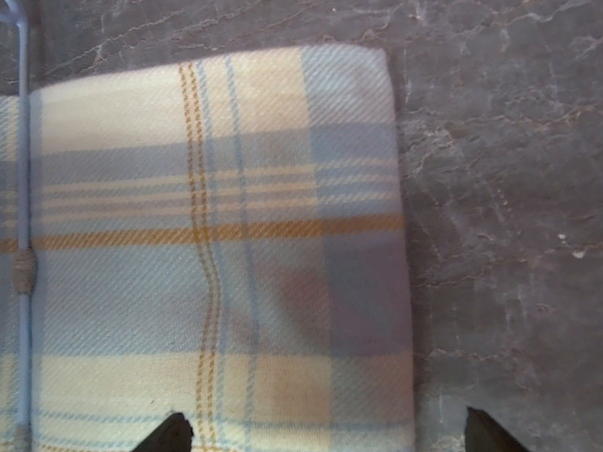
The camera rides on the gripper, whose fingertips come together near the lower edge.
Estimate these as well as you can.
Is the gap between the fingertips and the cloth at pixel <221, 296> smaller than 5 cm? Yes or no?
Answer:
No
